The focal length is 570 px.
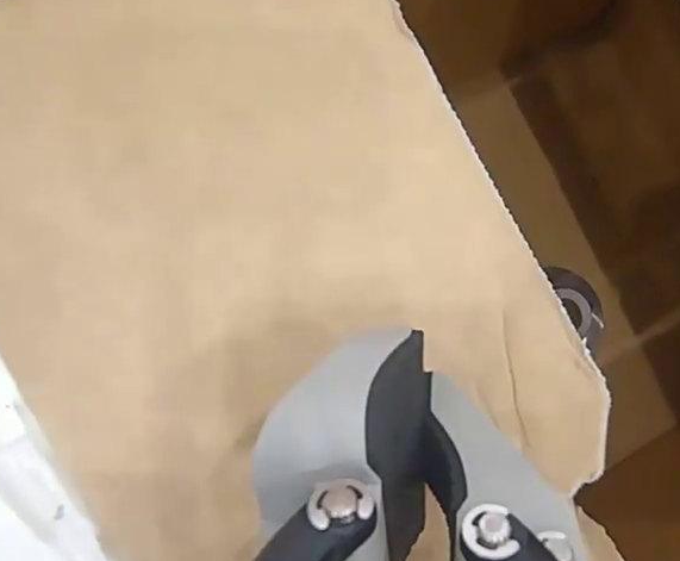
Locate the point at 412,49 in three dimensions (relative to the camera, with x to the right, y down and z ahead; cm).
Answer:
(1.7, -5.4, 14.3)

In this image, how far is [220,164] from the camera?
0.13 meters

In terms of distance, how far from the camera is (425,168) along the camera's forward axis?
0.447 ft

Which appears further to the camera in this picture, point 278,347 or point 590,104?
point 590,104

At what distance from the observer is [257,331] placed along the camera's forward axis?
127mm

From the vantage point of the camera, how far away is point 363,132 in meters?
0.14

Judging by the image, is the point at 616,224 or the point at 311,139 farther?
the point at 616,224

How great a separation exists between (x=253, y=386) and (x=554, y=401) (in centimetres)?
6.8

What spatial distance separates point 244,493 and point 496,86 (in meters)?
0.27

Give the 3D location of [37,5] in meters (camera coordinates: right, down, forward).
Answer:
(-0.064, -0.058, 0.139)

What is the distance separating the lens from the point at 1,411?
276 mm

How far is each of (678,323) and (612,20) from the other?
0.564ft

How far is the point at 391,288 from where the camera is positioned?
0.13 metres

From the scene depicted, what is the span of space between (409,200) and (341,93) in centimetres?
2.9

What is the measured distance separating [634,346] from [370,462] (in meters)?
0.26

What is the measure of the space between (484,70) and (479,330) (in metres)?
0.23

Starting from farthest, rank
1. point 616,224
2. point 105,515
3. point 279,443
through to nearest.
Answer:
point 616,224, point 105,515, point 279,443

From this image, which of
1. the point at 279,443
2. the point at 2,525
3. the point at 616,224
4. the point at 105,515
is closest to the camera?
the point at 279,443

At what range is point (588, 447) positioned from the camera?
122 millimetres

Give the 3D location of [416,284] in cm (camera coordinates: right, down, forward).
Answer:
(1.7, 0.1, 13.1)

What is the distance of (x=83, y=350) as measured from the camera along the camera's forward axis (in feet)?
0.41

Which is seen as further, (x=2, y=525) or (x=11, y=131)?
(x=2, y=525)

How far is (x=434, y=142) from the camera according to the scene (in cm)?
13.8
